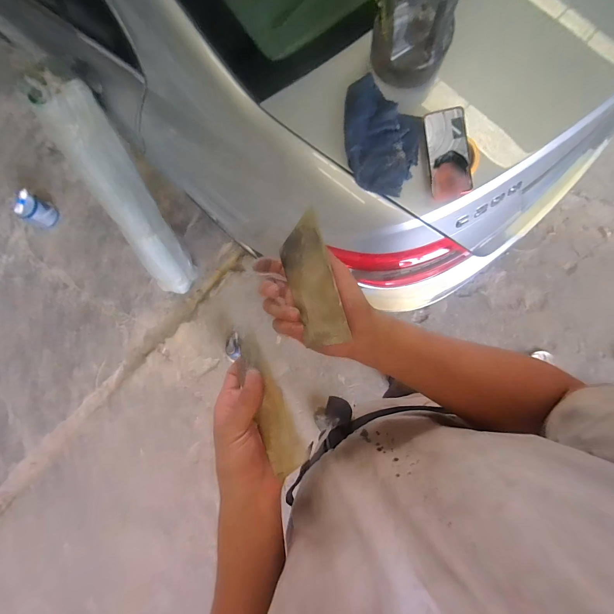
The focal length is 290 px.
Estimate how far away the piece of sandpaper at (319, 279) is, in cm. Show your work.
Edges: (305, 211), (344, 343)
Physical span across the line of sight ≈ 15.2 cm
Apparent span = sqrt((344 - 305)^2 + (343 - 211)^2) = 138 px
Depth = focal length * physical span / apparent span = 290 * 15.2 / 138 = 31.9 cm
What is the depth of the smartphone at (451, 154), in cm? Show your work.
Edges: (443, 109), (454, 199)
Physical span across the line of sight ≈ 17.3 cm
Apparent span = sqrt((454 - 443)^2 + (199 - 109)^2) = 91 px
Depth = focal length * physical span / apparent span = 290 * 17.3 / 91 = 55.1 cm
